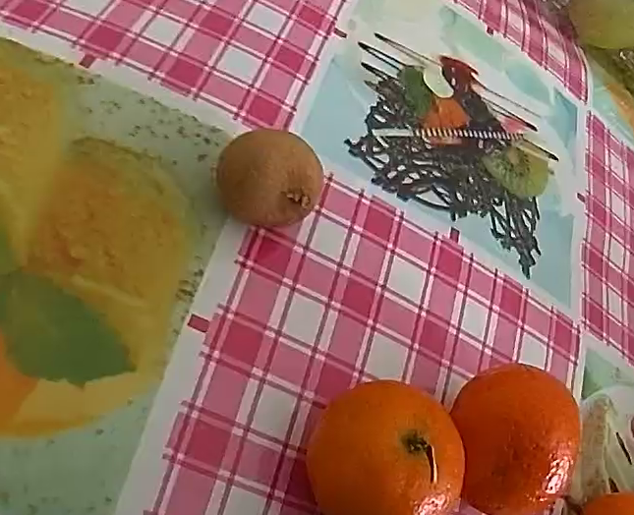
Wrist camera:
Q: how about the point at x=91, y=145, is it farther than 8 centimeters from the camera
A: Yes.
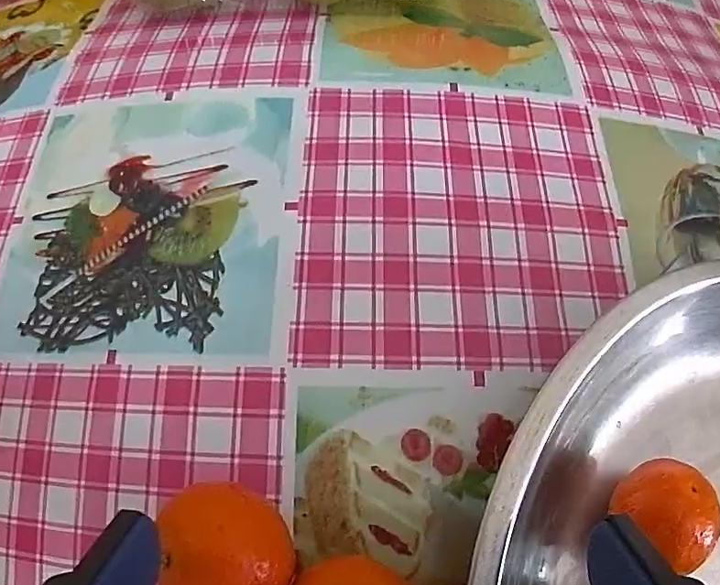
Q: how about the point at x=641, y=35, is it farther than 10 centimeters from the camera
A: Yes.
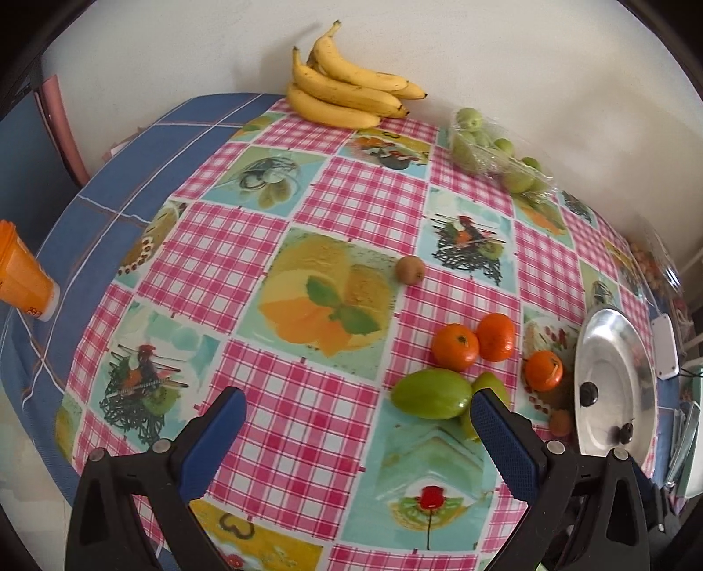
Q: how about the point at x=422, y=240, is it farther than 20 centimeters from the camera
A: Yes.
